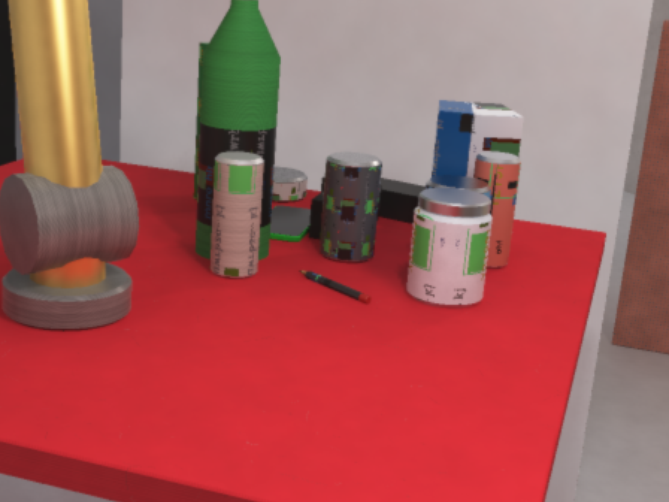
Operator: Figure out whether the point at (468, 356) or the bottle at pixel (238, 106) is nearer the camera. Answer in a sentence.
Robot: I'd say the point at (468, 356).
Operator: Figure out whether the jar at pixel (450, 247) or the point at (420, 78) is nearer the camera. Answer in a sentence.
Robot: I'd say the jar at pixel (450, 247).
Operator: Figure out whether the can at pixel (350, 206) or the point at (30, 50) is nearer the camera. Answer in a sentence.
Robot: I'd say the point at (30, 50).
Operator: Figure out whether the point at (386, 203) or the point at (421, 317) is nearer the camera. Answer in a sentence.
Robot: I'd say the point at (421, 317).
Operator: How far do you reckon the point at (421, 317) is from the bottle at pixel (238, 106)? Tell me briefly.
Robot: Somewhere around 31.1 cm.
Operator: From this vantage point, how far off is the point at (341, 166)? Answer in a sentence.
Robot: It's 123.5 cm away.
